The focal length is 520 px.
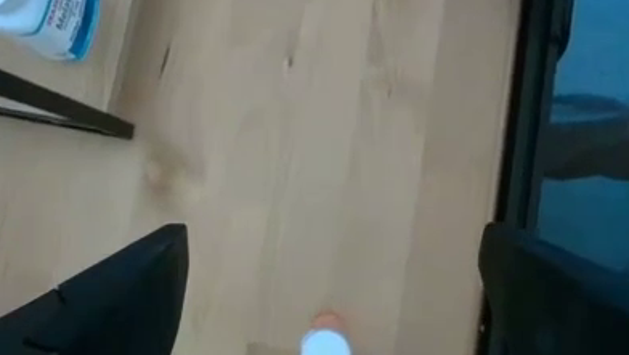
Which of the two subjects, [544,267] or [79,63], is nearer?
[544,267]

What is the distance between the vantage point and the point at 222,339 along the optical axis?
34.4 cm

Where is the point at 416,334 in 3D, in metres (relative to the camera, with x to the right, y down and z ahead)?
(0.065, 0.101, 0.341)

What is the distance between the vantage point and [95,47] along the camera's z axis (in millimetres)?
313

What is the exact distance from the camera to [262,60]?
0.356 m

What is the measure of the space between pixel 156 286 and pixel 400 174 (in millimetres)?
275

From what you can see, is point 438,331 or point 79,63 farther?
point 438,331

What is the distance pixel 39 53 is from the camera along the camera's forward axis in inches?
12.25

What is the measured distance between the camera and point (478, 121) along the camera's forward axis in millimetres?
350

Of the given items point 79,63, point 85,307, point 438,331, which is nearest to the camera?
point 85,307

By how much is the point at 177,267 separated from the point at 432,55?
0.965 feet

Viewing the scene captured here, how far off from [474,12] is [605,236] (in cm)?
90.6

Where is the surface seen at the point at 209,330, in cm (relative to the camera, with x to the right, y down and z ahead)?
(-7.0, 10.1, 34.4)

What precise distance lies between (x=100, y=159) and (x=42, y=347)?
320mm

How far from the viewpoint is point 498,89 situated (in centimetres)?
35.1

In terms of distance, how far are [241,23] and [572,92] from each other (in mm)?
1003

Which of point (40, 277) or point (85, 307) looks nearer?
point (85, 307)

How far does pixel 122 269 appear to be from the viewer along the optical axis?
0.081m

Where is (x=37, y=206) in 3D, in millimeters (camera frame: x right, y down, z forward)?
(-195, 20, 354)

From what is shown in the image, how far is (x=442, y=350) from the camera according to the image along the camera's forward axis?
0.340 m

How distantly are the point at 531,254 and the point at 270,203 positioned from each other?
0.879ft

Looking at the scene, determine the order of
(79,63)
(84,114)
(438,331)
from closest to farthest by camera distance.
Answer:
(84,114) → (79,63) → (438,331)

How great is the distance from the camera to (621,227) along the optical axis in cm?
108.9
